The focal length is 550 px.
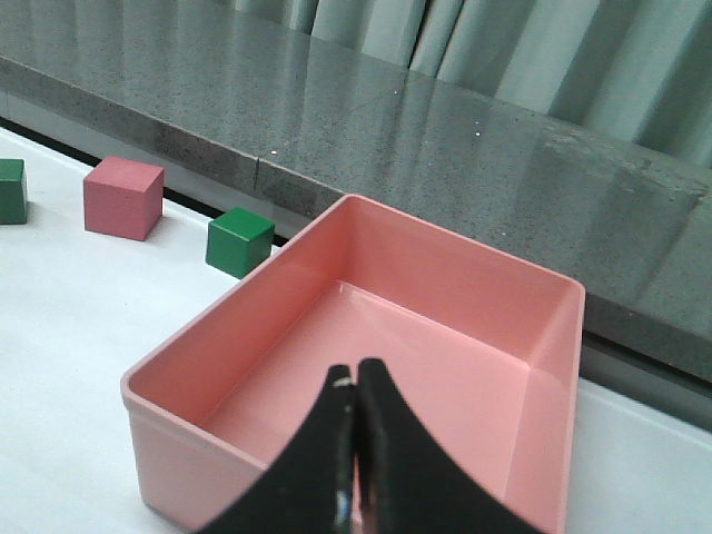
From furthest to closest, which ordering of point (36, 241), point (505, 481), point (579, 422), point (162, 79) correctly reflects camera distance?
point (162, 79), point (36, 241), point (579, 422), point (505, 481)

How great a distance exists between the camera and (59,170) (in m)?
0.655

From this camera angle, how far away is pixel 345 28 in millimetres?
1164

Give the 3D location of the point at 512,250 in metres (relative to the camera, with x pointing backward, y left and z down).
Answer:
(-0.538, -0.157, -0.003)

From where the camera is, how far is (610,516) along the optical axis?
0.416 metres

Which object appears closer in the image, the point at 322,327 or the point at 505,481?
the point at 505,481

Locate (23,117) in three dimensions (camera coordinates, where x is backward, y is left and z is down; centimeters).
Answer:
(-69.6, 41.3, -17.2)

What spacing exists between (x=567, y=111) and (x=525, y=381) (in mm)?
735

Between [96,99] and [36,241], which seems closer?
[36,241]

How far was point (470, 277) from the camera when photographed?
1.719 ft

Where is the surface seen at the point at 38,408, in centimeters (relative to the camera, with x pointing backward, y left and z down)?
(-38.6, 21.9, 10.8)

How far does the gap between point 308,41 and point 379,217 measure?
2.297 feet

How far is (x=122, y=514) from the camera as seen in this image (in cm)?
33.8

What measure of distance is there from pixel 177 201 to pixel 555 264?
1.407 ft

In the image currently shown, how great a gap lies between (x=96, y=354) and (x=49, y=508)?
131mm

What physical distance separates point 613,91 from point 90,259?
96.5 centimetres

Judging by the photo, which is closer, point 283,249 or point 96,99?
point 283,249

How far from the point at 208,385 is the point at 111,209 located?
0.260m

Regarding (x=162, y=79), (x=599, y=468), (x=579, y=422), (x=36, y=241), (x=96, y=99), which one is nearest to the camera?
(x=599, y=468)

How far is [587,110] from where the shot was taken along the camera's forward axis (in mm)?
1083

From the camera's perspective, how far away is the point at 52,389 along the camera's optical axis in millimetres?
402

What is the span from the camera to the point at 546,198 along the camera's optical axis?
685mm

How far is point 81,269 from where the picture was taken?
0.518m
